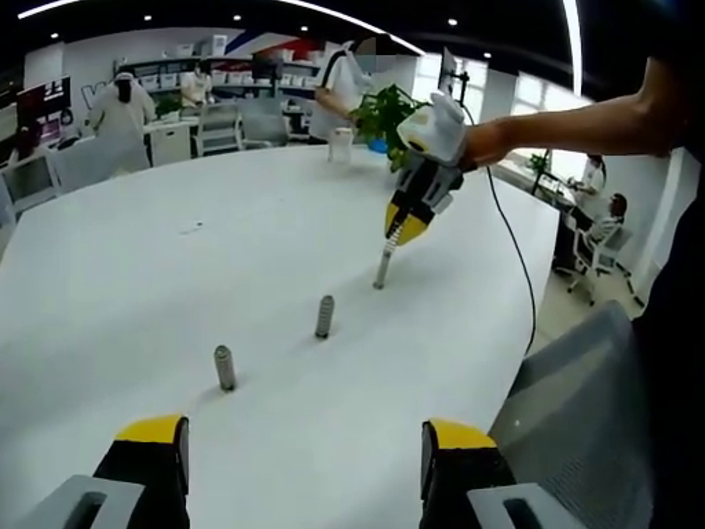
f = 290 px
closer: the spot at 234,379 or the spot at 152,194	the spot at 234,379
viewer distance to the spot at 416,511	17.8 cm
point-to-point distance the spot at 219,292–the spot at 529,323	50.6 cm
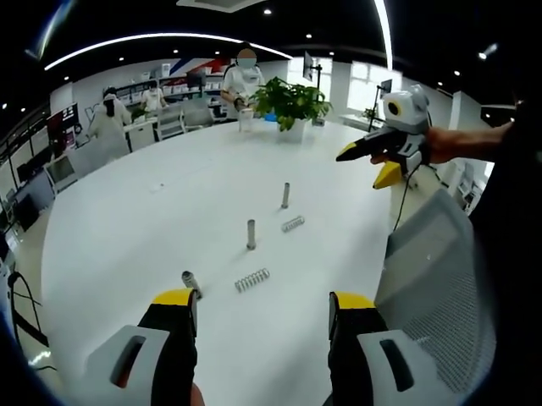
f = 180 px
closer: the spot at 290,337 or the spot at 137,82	the spot at 290,337
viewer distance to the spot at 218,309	21.1 cm
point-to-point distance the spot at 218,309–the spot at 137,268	16.8 cm
